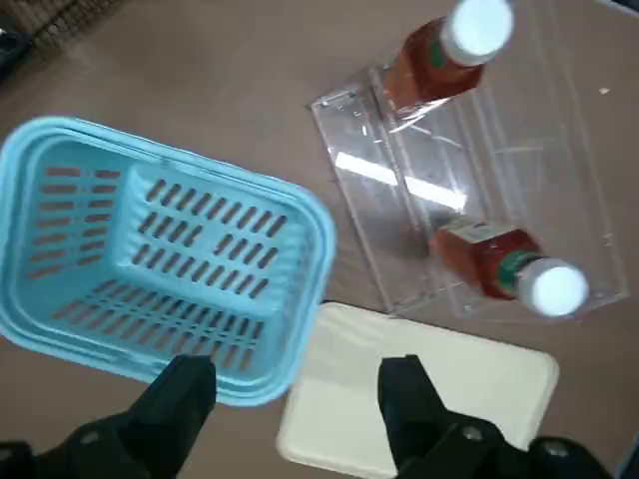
Say how far the surface at (407, 220) is from the surface at (124, 366). Measure in centimetres.
around 38.7 centimetres
how far is the surface at (68, 421) from the surface at (104, 326) in real life
Measure in centimetres.
around 29.4 centimetres
quick q: the surface at (92, 132) under 20 centimetres from the cam? Reply YES or NO.
NO
The surface at (470, 205) closer than 120 centimetres to the lens? Reply YES or NO.
YES
Given the surface at (407, 220) and the surface at (124, 366), return the one farther from the camera.
the surface at (407, 220)
The surface at (341, 117) is how far from the surface at (470, 205) (centimetres)?
around 21.5 centimetres
the surface at (104, 326) further from lens than the surface at (341, 117)
Reply YES or NO.
NO
How far is the surface at (68, 421) from me, looking through this camera (centimetres)?
around 59.5 centimetres
